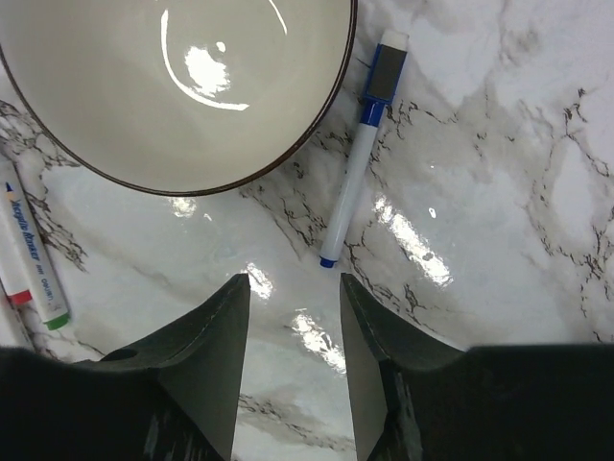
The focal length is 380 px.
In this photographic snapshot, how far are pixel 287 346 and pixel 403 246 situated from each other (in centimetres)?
8.5

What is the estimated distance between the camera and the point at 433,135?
0.18 m

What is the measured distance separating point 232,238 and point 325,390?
10.3cm

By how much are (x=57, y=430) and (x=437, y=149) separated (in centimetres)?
17.5

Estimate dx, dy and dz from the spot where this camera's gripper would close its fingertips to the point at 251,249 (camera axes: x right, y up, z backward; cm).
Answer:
(-2.4, 1.1, -4.8)

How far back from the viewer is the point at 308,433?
22.6 cm

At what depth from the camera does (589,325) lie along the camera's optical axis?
0.648 ft

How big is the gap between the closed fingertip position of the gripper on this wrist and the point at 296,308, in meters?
0.06

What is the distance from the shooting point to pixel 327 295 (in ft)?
0.66

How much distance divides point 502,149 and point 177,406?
0.571 feet

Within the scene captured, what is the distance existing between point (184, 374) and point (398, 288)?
0.476ft

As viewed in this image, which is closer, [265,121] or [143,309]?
[265,121]

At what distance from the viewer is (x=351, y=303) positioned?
11.0cm

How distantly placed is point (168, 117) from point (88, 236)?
83mm

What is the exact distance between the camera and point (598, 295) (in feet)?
0.63

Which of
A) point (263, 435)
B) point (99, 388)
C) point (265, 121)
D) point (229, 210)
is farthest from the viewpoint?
point (263, 435)

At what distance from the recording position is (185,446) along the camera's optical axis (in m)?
0.07

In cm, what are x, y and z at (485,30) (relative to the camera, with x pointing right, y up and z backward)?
(7.8, 8.9, -16.5)

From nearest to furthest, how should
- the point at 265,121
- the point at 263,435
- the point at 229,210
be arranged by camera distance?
the point at 265,121 < the point at 229,210 < the point at 263,435

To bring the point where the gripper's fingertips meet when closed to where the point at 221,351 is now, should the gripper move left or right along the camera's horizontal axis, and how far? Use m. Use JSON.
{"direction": "left", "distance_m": 0.017}

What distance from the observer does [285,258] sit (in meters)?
0.20

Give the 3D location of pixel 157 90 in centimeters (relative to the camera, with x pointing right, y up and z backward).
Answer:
(-6.9, 6.5, -17.0)

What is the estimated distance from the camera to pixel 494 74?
0.17 metres

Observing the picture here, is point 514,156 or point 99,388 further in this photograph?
point 514,156

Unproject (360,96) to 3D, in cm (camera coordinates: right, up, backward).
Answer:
(2.4, 6.3, -17.5)

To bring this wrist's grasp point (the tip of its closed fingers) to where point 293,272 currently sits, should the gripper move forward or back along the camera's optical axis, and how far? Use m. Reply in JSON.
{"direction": "forward", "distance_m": 0.050}
